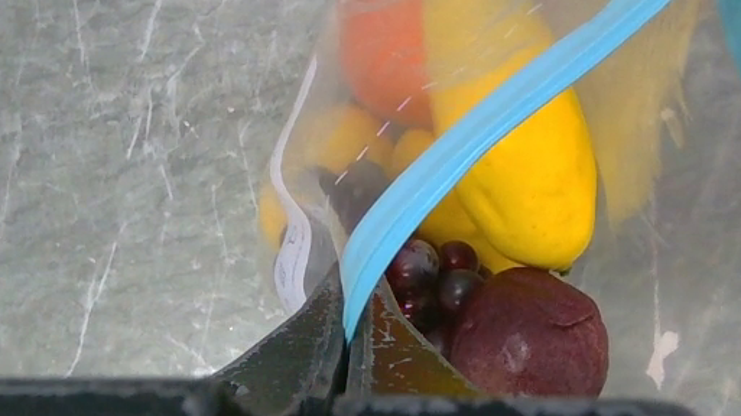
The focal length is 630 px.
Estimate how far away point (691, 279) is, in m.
0.34
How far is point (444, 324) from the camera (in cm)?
23.8
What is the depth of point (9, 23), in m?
0.35
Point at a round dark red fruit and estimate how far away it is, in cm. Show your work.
Pixel: (529, 337)
Opposite edges: (454, 329), (606, 333)
Span in pixels = √((606 − 454)² + (333 − 329)²) = 152 px
True span ≈ 5.2 cm
Depth = focal length × true span ÷ span in pixels = 630 × 5.2 ÷ 152 = 21.6 cm
